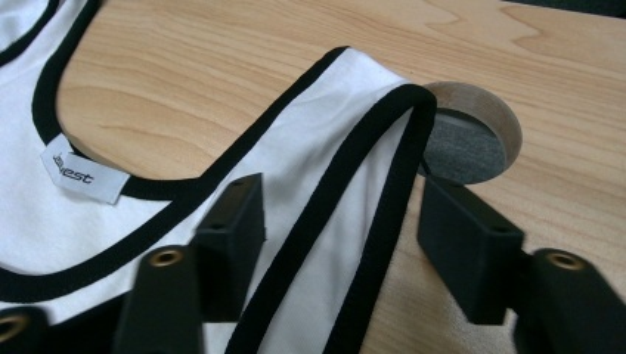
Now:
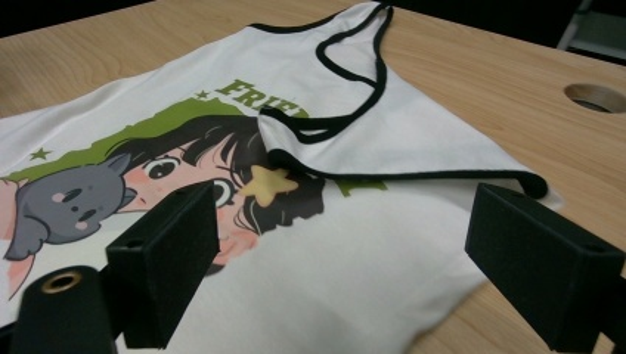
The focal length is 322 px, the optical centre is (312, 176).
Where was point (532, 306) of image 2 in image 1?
on the gripper
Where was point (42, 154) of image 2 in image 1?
out of view
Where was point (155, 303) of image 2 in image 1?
on the gripper
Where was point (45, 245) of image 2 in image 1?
out of view
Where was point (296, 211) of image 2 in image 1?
out of view
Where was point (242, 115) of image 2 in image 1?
out of view
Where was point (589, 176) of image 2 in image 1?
out of view
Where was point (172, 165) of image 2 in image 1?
out of view
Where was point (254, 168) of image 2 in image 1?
out of view
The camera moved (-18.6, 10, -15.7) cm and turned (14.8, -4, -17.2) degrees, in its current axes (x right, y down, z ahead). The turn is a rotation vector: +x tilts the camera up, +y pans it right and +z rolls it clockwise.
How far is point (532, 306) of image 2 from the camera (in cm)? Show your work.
Same point in image 1: it moves with the camera, so can't triangulate
Depth ≈ 7.5 cm
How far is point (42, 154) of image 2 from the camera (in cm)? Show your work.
Same point in image 1: out of view, so can't triangulate
Depth ≈ 22.7 cm
